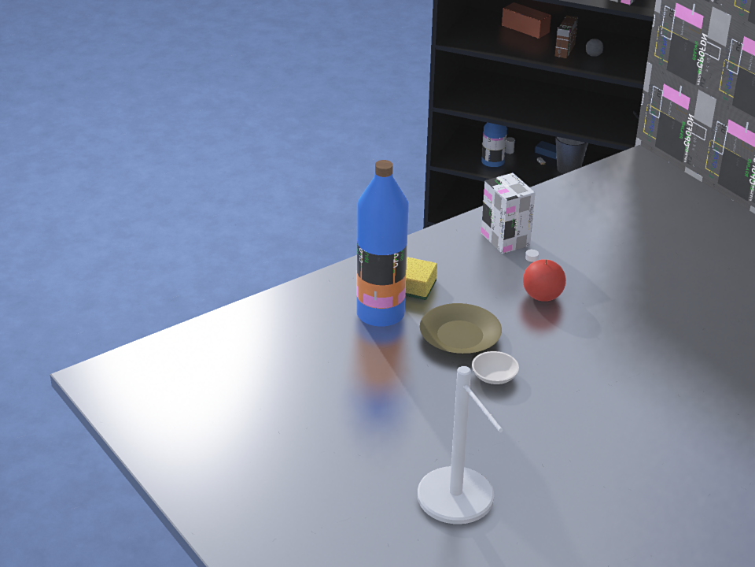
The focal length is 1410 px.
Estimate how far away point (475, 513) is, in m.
2.134
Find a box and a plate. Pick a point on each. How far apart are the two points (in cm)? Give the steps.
Box: pixel (507, 213), depth ~ 266.7 cm
Plate: pixel (460, 327), depth ~ 252.2 cm
Gap across the image ~ 23.4 cm
Depth gap = 266.7 - 252.2 = 14.5 cm
Straight-line distance = sqrt(gap across the image**2 + depth gap**2) = sqrt(23.4**2 + 14.5**2) = 27.5 cm
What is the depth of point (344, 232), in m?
4.082
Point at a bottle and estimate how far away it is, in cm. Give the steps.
Pixel: (381, 250)
Edges: (357, 242), (406, 244)
Apparent size = sqrt((406 - 357)**2 + (244 - 242)**2) = 49 px
True size ~ 8.6 cm
Distance from the camera = focal length * true size / apparent size = 1410 * 8.6 / 49 = 247.5 cm
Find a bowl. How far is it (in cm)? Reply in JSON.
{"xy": [495, 367], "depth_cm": 243.3}
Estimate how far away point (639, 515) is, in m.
2.156
